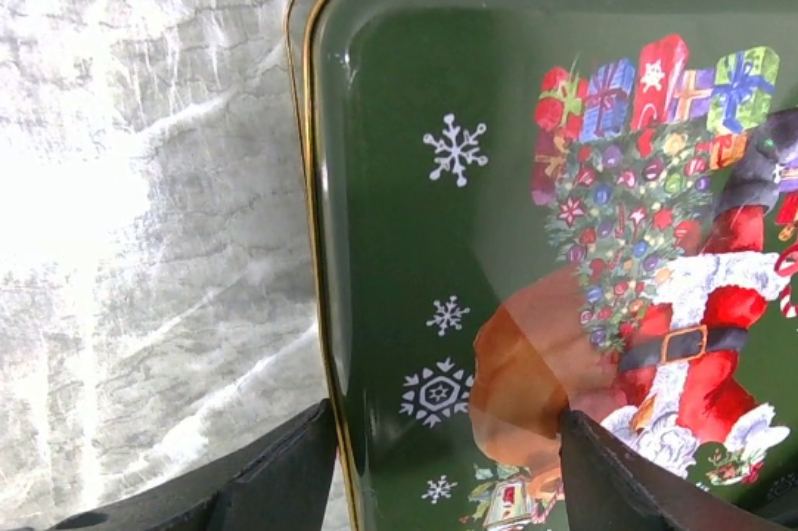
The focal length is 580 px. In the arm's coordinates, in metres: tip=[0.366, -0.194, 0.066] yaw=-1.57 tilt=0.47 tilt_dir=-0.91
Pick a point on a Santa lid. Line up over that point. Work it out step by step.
Santa lid: at (444, 186)
Where the gripper would land: (446, 419)
Gap right in the image: about -0.002 m
Gap up in the image: about 0.064 m
Image right, in the arm's axes = (cos(yaw), sin(yaw)) = (cos(-1.57), sin(-1.57)) = (0.001, -1.000)
Image up, in the arm's axes = (-sin(yaw), cos(yaw)) = (1.000, 0.001)
Move = gap right * image right + gap up * image up = -0.002 * (0.001, -1.000) + 0.064 * (1.000, 0.001) = (0.064, 0.002) m
Target = tip + move = (0.366, -0.194) + (0.064, 0.002) = (0.430, -0.192) m
Distance to move = sqrt(0.064^2 + 0.002^2) = 0.064 m
Lined up already (within 0.02 m)? 0.064 >= 0.02, so no
